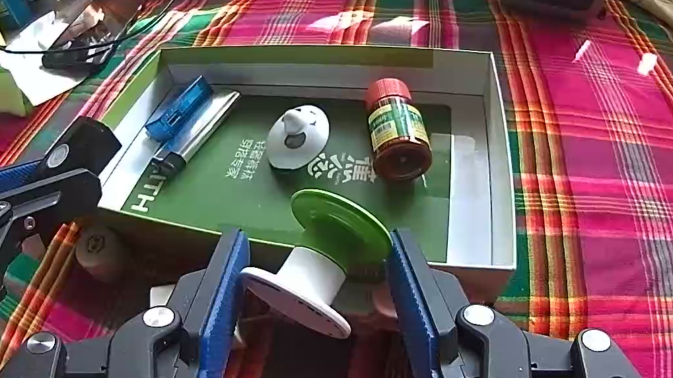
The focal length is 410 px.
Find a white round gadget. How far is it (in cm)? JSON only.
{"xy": [297, 137], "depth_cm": 22.5}
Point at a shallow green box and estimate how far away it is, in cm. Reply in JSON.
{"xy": [504, 195], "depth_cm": 17.5}
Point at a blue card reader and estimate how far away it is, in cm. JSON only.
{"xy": [178, 108], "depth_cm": 26.4}
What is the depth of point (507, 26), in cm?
32.2
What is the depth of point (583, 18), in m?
0.31
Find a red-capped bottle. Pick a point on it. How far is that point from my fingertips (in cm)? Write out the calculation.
Where the fingertips would meet: pixel (316, 248), depth: about 12.9 cm
Red-capped bottle: pixel (396, 129), depth: about 20.3 cm
Ahead = object depth - fingertip depth = 20.3 - 12.9 = 7.4 cm
Right of the fingertips: about 4.1 cm
Down from the fingertips: about -4.0 cm
Straight-line distance = sqrt(ahead^2 + right^2 + down^2) = sqrt(7.4^2 + 4.1^2 + (-4.0)^2) = 9.4 cm
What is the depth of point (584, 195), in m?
0.19
